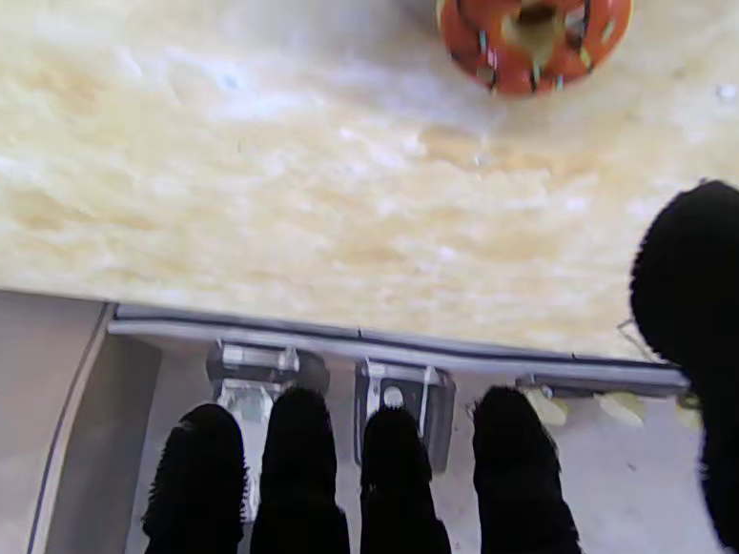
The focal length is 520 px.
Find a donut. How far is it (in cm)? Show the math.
Position in the image: (525, 44)
Opposite edges: (447, 47), (614, 47)
Apparent size = 614 - 447 = 167 px
Real size ≈ 4.4 cm
Distance = focal length · real size / apparent size = 520 · 4.4 / 167 = 13.7 cm
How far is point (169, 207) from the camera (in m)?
0.290
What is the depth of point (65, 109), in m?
0.210
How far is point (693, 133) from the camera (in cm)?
19.1
